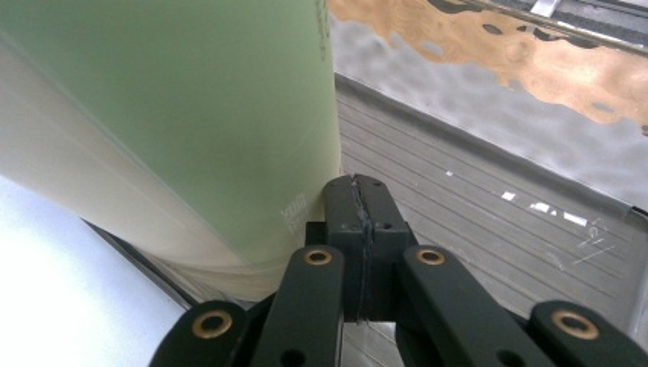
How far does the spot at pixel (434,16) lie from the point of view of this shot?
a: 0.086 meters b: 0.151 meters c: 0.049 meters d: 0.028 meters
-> b
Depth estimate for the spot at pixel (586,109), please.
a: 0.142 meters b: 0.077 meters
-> a
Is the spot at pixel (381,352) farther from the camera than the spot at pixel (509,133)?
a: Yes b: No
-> b
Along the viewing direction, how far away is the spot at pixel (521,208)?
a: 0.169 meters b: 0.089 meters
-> a
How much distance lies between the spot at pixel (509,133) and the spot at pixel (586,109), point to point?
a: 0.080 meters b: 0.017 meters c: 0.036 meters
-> c
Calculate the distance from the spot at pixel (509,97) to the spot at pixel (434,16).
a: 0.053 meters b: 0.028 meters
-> a
